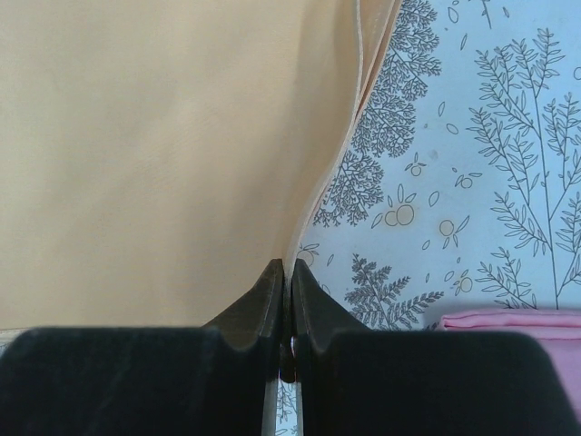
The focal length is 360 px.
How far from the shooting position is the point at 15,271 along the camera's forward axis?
19.8 cm

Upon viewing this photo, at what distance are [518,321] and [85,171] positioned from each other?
0.801 ft

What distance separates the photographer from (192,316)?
19.7cm

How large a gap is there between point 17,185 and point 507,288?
0.277 m

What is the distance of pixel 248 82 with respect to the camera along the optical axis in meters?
0.188

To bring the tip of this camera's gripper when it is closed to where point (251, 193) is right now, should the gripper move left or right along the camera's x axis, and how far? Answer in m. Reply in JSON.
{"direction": "left", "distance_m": 0.020}

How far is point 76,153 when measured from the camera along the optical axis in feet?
0.629

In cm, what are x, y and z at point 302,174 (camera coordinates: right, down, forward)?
(0.6, -2.5, 19.1)

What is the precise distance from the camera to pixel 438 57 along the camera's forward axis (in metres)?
0.189

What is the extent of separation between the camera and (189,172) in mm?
190

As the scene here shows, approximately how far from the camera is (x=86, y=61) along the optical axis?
7.38 inches

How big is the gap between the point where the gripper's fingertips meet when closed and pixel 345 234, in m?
0.058

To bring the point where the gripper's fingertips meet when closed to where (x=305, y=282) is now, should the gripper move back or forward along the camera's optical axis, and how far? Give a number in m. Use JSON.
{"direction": "back", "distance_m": 0.036}

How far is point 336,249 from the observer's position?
19.7cm

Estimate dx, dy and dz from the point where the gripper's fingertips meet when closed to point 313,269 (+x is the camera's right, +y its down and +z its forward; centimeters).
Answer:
(1.4, 0.7, 4.8)

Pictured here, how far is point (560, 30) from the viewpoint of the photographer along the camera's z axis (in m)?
0.187

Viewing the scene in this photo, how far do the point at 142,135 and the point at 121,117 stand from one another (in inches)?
0.58

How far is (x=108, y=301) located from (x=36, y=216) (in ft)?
0.200

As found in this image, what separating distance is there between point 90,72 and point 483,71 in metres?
0.210

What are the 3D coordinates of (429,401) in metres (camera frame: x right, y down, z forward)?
(0.012, 0.015, 0.029)

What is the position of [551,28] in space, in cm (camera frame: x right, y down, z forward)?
(13.8, -10.2, 18.7)

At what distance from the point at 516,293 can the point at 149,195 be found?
209 millimetres
